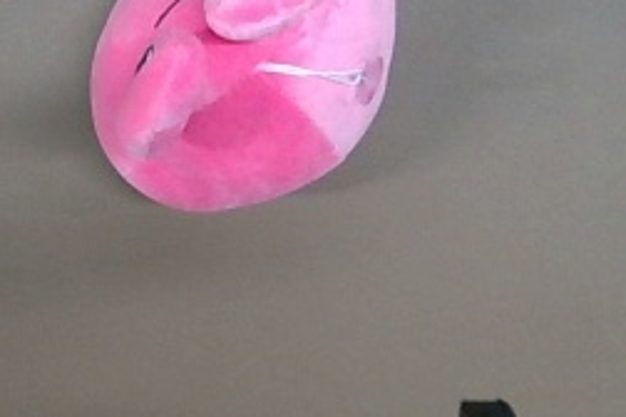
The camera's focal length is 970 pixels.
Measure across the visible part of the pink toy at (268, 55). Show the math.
True size ≈ 16.8 cm
Edges: (95, 55), (391, 55)
Apparent size = 391 - 95 = 296 px
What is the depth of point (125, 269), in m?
0.636
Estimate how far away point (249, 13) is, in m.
0.426
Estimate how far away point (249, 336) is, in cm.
63.8
